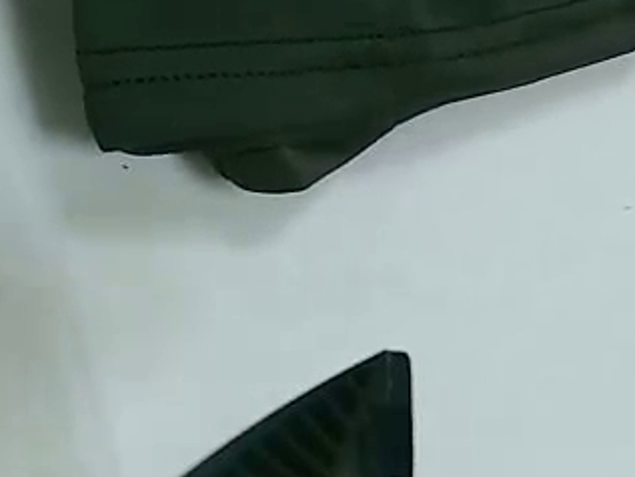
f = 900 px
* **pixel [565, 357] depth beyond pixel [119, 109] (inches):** 2
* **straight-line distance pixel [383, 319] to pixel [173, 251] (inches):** 2
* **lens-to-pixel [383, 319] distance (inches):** 9
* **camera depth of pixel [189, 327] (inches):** 8
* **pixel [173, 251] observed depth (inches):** 8
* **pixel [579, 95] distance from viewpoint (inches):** 10
